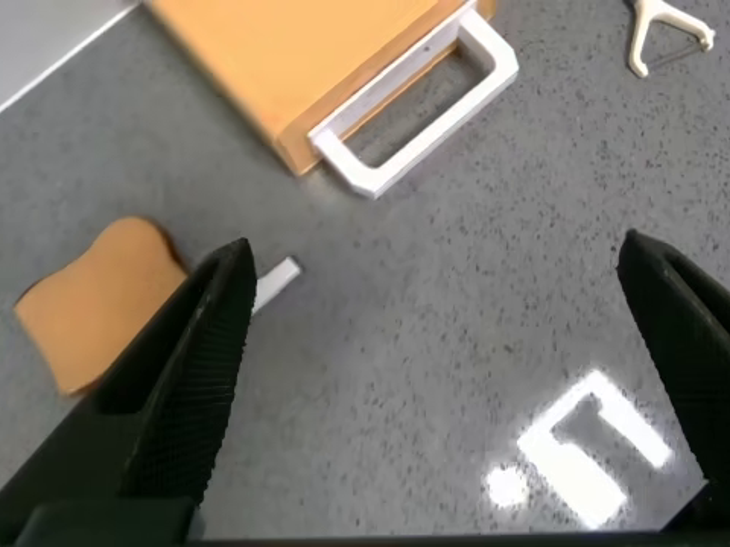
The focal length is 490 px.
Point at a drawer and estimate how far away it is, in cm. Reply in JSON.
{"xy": [301, 61], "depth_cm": 30.5}
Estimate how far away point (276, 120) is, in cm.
29.3
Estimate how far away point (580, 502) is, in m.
0.331
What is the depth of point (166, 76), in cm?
38.5
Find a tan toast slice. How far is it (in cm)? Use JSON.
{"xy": [88, 304], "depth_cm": 33.6}
